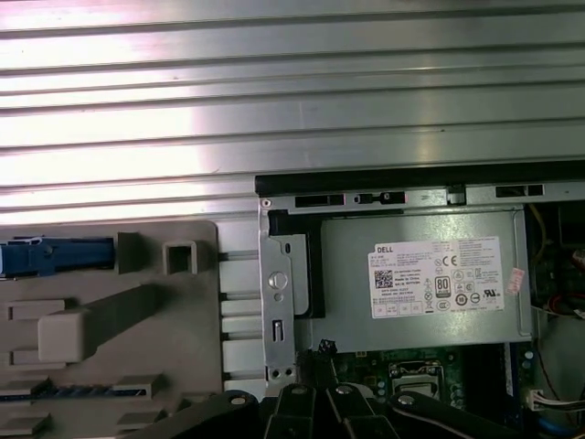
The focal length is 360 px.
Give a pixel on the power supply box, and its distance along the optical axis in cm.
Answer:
[420, 275], 20.7 cm

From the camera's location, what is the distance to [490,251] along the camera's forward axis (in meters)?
0.21

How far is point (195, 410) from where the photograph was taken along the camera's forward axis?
0.330 feet

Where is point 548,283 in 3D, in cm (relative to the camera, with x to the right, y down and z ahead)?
(25.1, 5.8, 35.1)

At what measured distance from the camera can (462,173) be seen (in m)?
0.20

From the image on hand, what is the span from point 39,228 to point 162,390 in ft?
0.67

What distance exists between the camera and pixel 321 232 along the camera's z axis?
7.84 inches

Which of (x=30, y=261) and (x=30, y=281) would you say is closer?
(x=30, y=261)

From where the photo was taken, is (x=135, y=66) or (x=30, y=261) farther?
(x=135, y=66)

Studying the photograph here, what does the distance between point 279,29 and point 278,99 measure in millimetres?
72

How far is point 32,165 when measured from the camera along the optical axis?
1.194 ft

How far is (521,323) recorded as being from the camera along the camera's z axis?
0.677ft

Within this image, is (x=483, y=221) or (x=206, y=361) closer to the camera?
(x=483, y=221)

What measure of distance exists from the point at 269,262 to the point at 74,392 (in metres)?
0.27

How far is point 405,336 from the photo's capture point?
0.676 feet

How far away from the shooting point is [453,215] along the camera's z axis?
20.7cm

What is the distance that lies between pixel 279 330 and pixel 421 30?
344 millimetres

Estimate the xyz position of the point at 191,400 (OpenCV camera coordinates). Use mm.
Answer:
(-97, 169, 344)

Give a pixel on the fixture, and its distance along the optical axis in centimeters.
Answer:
(111, 320), 26.2 centimeters
